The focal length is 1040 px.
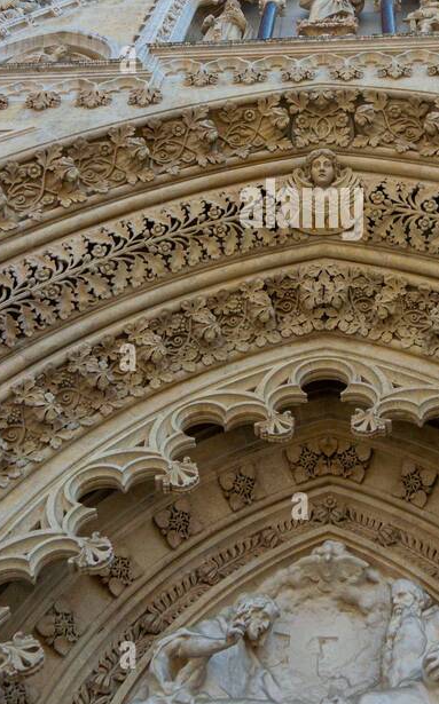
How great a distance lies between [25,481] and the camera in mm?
7593

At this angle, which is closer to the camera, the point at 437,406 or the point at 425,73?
the point at 437,406

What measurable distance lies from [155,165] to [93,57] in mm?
3144

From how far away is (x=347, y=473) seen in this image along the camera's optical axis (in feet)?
29.2

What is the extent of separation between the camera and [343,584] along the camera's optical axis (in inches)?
329

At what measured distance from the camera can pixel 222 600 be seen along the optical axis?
831 centimetres

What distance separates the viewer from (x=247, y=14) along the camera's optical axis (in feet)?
42.1

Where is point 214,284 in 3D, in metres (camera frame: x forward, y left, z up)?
(8.70, 0.04, 0.57)

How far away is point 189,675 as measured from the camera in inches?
298

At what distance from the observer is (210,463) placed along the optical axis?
8783mm

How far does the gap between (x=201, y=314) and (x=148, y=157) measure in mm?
1479

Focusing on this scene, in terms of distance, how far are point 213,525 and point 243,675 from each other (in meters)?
1.30

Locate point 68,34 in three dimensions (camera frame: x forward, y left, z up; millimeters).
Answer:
(11782, 1722, 3610)

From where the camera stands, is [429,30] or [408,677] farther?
[429,30]

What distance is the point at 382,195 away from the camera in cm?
874

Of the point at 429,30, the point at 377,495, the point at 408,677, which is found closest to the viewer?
the point at 408,677

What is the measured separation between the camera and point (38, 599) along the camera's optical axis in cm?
780

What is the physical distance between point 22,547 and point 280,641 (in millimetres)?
2229

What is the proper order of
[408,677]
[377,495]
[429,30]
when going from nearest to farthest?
[408,677]
[377,495]
[429,30]

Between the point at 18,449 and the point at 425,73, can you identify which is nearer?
the point at 18,449

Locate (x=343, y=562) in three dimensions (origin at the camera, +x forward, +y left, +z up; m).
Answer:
(8.41, -0.99, -1.67)

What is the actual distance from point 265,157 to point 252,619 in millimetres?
3903

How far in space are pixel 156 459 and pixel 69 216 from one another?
2.23 m
